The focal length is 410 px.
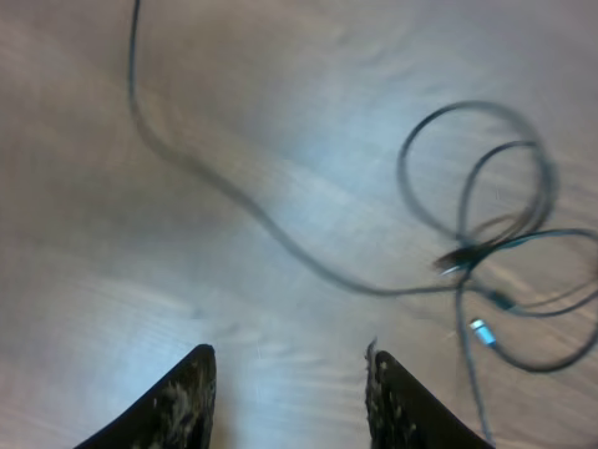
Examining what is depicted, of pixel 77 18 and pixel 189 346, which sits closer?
pixel 77 18

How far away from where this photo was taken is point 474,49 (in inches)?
14.03

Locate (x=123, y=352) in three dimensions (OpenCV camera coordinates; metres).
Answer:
(-0.168, 0.123, 0.387)

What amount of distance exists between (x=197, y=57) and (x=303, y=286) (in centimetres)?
22.3

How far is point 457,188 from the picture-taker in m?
0.382

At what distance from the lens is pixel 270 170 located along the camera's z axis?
363 mm

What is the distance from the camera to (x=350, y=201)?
37.5 centimetres

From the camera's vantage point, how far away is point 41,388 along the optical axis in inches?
15.25

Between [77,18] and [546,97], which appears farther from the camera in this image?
[546,97]

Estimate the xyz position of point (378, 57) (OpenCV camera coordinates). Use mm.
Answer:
(69, -144, 351)

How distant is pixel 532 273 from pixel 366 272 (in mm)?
172

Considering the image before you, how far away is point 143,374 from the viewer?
39.3 cm

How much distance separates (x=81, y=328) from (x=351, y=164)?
295 mm

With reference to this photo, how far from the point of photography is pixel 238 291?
0.384 metres

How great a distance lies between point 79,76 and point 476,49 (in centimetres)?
34.2

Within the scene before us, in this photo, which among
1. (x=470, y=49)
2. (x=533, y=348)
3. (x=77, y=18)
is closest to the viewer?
(x=77, y=18)

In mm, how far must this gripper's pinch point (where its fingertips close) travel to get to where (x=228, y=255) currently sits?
288

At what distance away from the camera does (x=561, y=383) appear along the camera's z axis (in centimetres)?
43.9

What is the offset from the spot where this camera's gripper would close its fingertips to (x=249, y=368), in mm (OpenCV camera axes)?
(-48, 109, 307)

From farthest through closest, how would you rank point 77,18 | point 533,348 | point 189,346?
point 533,348 > point 189,346 > point 77,18

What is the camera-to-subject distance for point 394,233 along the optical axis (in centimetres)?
38.5

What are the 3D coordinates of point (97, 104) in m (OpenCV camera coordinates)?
(-0.169, -0.101, 0.339)

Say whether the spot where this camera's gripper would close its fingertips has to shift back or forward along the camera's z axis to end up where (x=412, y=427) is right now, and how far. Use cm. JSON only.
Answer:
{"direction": "back", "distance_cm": 3.3}

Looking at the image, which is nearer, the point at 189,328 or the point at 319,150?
the point at 319,150

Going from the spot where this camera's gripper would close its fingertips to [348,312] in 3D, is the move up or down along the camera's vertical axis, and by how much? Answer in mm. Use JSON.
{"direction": "down", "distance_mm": 52}

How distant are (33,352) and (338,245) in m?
0.306

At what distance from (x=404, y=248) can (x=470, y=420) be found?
0.215 m
